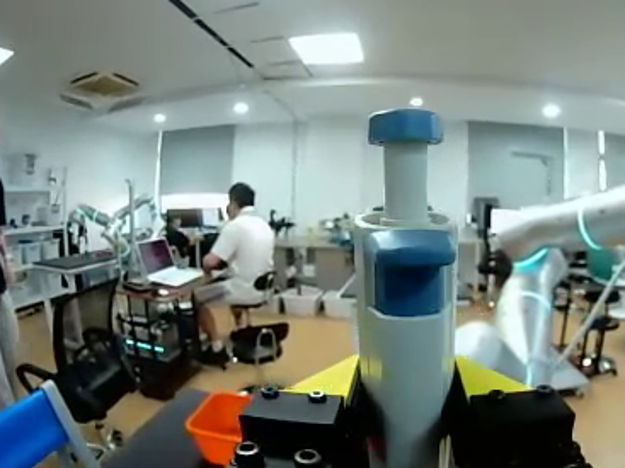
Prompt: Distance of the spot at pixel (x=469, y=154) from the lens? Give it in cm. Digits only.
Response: 498.5

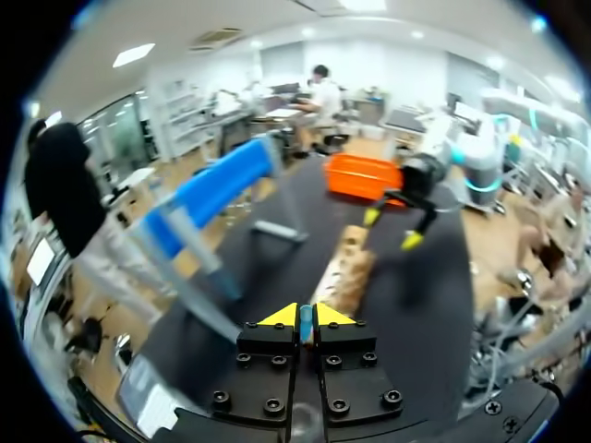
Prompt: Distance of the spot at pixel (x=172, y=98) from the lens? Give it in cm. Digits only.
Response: 277.9

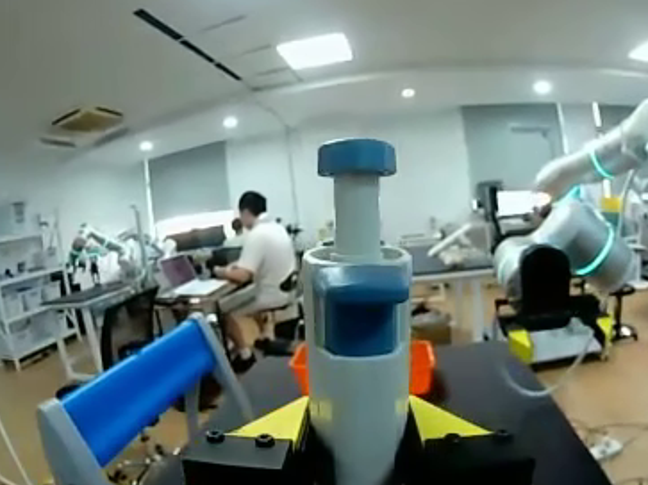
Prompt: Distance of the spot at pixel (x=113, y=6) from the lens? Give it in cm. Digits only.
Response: 176.5

